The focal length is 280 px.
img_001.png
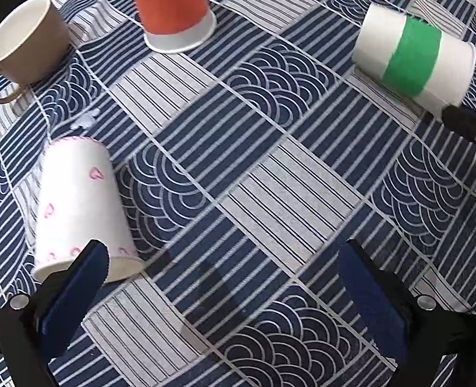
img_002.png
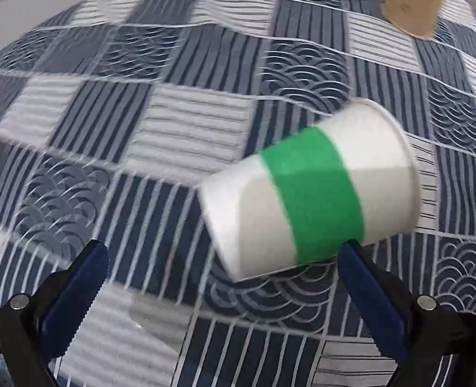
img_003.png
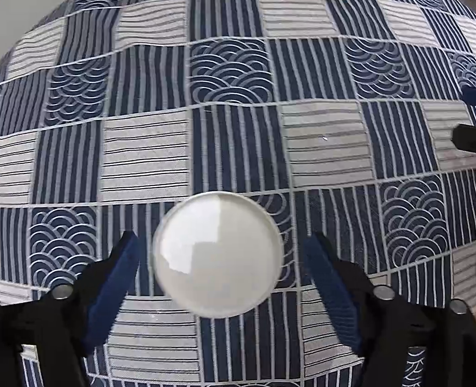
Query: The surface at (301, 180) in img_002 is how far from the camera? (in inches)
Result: 4.6 inches
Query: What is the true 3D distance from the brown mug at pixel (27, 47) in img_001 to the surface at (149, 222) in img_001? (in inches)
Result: 8.4 inches
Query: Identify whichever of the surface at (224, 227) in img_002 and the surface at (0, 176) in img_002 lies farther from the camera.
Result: the surface at (0, 176) in img_002
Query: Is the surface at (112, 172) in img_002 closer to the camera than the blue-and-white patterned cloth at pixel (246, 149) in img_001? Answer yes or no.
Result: yes
